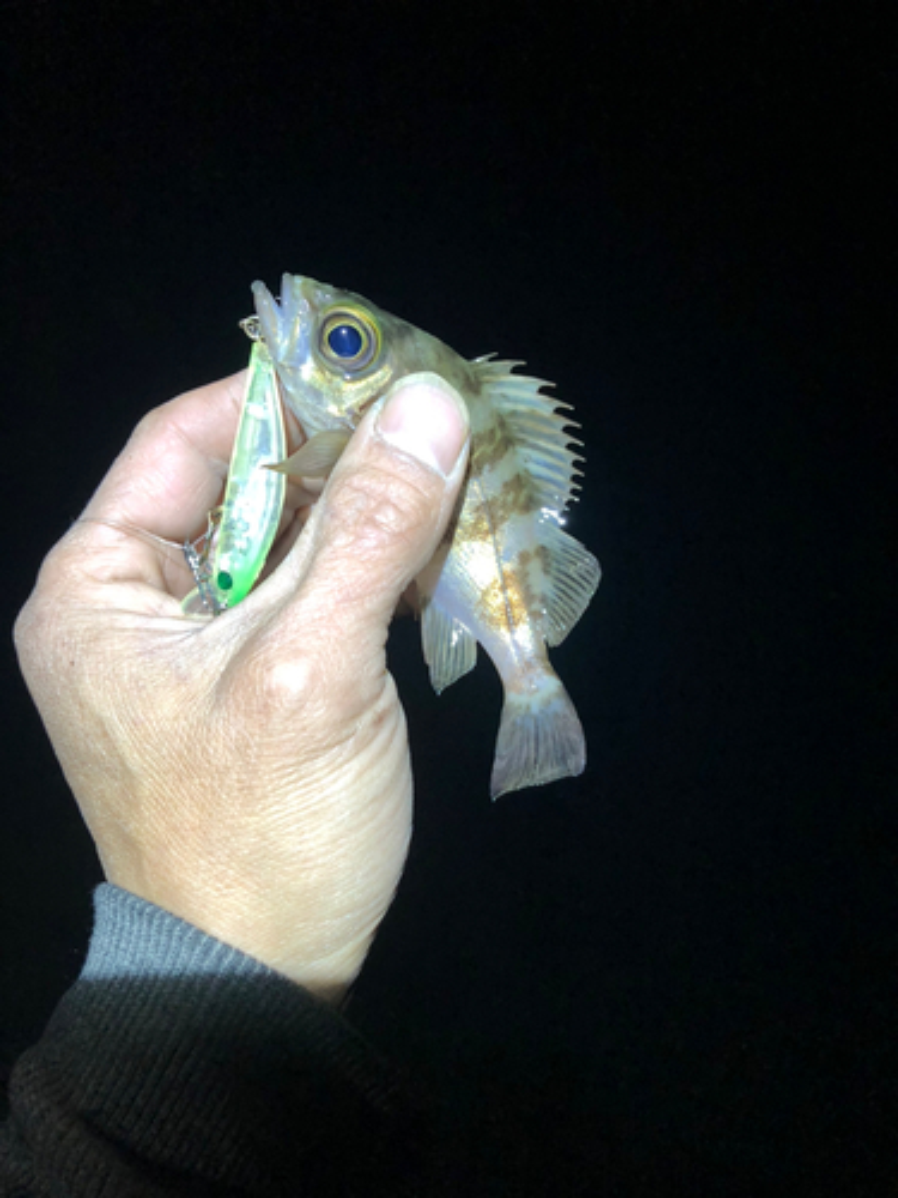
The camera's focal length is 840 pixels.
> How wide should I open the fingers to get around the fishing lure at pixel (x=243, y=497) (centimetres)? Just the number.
1.1
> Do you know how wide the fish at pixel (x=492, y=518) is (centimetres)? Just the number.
4.4
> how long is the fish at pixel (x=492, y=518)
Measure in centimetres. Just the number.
11.4
